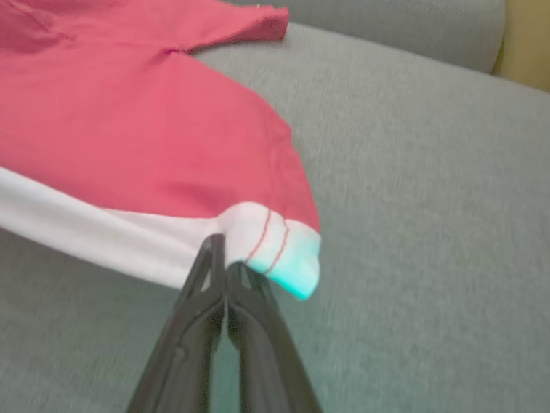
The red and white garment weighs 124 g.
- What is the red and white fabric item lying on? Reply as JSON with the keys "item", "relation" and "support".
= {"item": "red and white fabric item", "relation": "on", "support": "grey fabric-like surface"}
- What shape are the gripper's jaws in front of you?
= Long, narrow and tapering to a tip
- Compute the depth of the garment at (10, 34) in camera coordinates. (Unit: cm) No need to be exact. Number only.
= 21
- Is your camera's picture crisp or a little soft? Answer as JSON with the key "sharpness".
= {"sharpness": "a little soft"}
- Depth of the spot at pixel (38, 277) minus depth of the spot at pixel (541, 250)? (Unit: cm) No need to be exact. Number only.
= -7
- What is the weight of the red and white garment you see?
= The red and white garment weighs 124 g.
